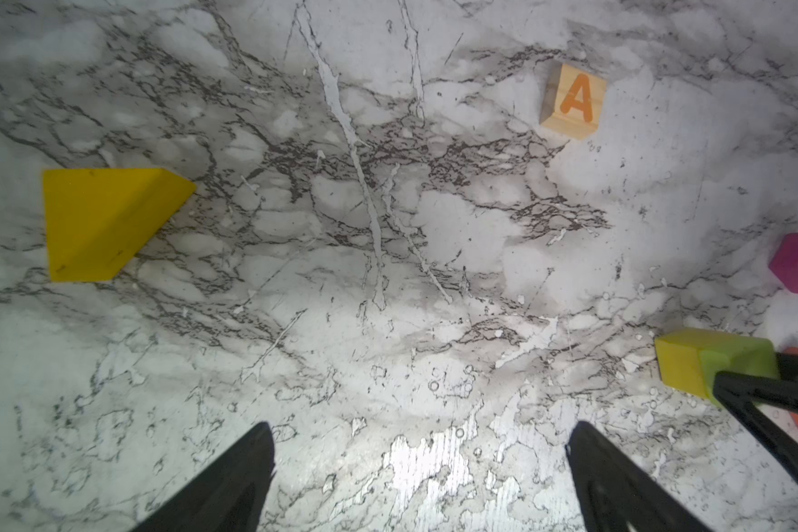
Please say whether the yellow wedge located at (102, 223) lies to the right of the robot's hand. Answer yes or no.
No
How far in the gripper's pointing direction does the yellow wedge located at (102, 223) lie beyond the fingertips?
5.5 centimetres ahead.
